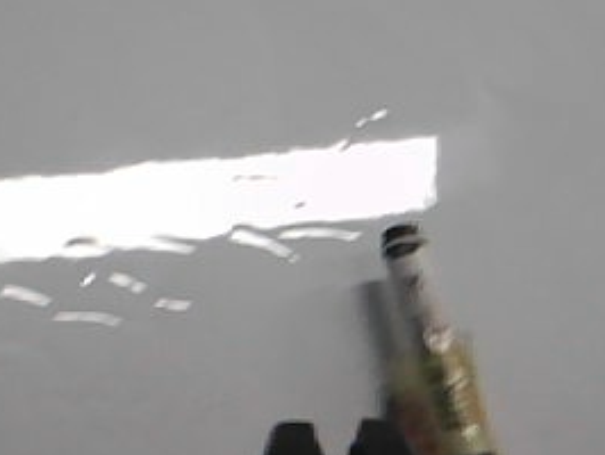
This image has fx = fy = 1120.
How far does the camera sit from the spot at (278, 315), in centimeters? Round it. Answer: The camera is 37 cm from the spot at (278, 315).
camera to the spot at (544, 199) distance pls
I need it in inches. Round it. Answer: That's 17 in.
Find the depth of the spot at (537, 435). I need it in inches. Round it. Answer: That's 15 in.
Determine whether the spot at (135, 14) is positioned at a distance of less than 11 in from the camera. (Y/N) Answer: N.
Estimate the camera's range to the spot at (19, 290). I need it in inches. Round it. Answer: 14 in from the camera.
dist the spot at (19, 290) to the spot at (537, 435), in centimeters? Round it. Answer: My estimate is 18 cm.
